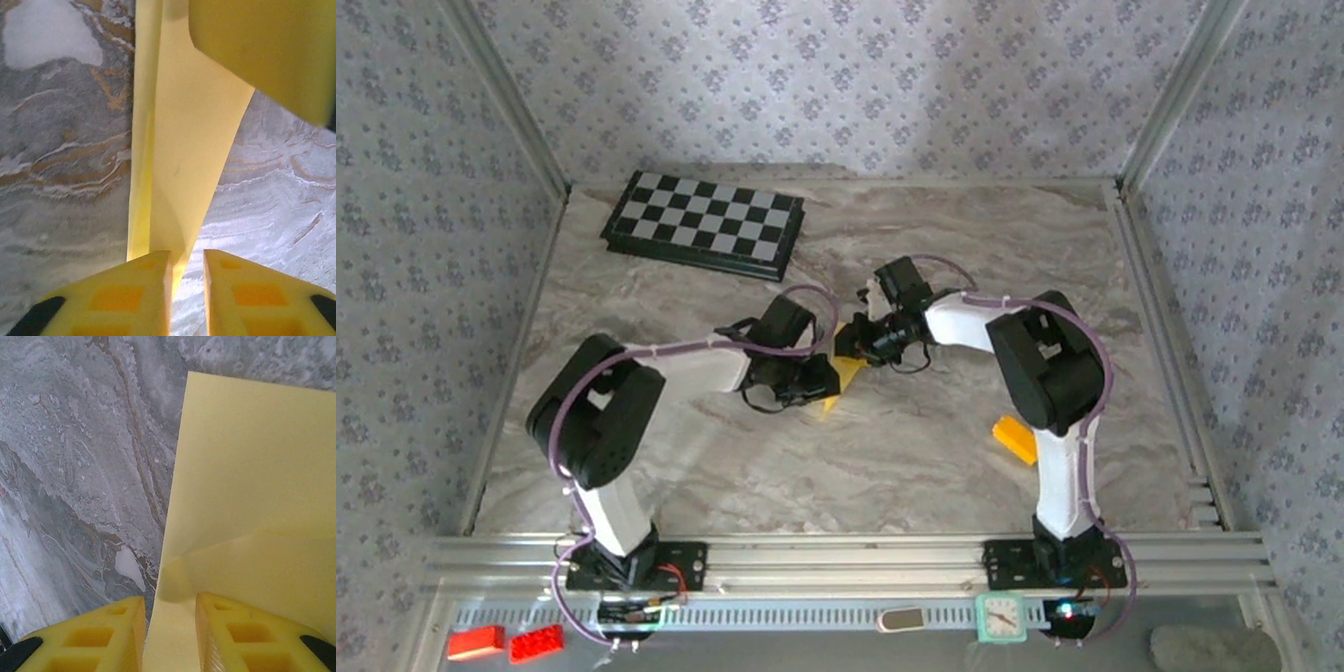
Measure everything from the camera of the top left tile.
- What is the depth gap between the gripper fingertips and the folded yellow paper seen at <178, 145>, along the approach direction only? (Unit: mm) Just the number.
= 15
